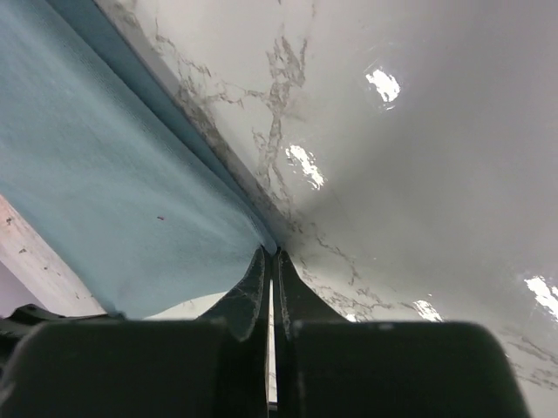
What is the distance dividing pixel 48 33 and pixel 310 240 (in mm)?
142

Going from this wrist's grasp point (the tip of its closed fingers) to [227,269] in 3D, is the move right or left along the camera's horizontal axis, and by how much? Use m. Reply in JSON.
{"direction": "left", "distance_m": 0.025}

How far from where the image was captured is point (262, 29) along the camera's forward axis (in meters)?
0.098

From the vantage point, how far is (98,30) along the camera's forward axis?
13.6 cm

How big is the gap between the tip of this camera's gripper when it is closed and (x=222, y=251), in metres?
0.036

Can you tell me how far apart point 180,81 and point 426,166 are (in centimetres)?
9.2

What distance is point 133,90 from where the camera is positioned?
0.144m

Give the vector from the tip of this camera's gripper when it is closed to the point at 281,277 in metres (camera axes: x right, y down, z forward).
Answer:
(0.003, 0.001, -0.039)

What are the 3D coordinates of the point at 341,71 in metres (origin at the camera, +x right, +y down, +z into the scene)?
(0.017, -0.038, 0.093)

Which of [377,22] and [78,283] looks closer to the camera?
[377,22]

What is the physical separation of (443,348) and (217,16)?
108 millimetres

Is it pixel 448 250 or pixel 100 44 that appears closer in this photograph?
pixel 448 250

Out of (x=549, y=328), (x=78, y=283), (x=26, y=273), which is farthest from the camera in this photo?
(x=26, y=273)

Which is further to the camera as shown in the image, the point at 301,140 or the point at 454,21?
the point at 301,140

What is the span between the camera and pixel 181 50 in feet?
0.392

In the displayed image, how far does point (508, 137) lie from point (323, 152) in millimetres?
51

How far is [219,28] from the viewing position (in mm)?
106

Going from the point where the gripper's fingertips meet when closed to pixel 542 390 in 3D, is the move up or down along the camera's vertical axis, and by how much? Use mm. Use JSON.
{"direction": "down", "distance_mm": 41}

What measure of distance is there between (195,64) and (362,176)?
0.070m

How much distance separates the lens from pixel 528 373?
11.4cm

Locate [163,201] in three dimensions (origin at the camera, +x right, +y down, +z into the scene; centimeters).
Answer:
(-5.8, -0.4, 17.4)

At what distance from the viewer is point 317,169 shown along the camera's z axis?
0.116 metres

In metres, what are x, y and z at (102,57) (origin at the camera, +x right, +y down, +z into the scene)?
(-0.074, -0.065, 0.143)

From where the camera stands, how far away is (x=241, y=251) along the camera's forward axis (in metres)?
0.164

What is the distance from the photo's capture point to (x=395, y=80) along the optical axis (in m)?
0.086

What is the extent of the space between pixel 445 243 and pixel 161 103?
0.119 m

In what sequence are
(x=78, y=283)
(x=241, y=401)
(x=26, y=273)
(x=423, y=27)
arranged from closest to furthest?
1. (x=241, y=401)
2. (x=423, y=27)
3. (x=78, y=283)
4. (x=26, y=273)
